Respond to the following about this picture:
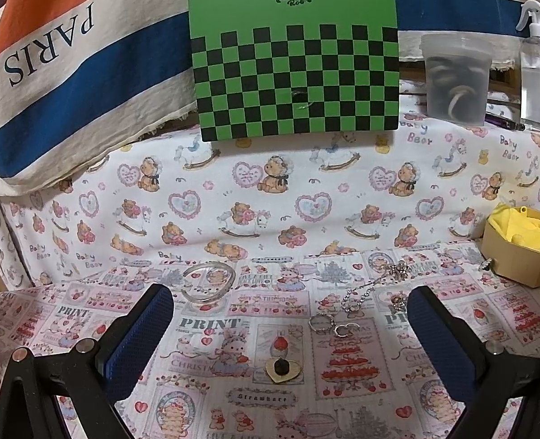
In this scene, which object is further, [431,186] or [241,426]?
[431,186]

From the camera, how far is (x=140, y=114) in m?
0.260

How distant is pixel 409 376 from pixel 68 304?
354 mm

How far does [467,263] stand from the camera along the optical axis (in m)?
0.250

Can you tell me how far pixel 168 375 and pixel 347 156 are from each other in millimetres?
244

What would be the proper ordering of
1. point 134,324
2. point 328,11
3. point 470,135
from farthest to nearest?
1. point 470,135
2. point 328,11
3. point 134,324

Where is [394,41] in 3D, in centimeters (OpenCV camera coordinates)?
(10.2, -14.8, 17.7)

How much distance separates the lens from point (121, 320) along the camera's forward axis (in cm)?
8.1

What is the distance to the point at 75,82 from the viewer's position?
0.681ft

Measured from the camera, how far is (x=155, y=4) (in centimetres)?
19.7

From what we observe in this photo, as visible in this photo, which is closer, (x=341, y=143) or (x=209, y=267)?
(x=341, y=143)

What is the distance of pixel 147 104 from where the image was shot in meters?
0.258

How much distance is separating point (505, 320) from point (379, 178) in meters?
0.189

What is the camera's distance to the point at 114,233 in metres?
0.306

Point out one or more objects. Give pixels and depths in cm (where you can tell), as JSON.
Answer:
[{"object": "clear bangle", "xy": [209, 281]}, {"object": "sparkly chain", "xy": [360, 294]}, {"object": "tiny pink earring", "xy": [398, 303], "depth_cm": 22.2}, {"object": "table cloth", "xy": [245, 410], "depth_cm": 14.8}]

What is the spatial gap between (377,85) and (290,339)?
22.0 cm

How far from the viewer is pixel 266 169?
259mm

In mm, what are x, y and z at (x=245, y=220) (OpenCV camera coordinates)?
(-26, 1, 285)
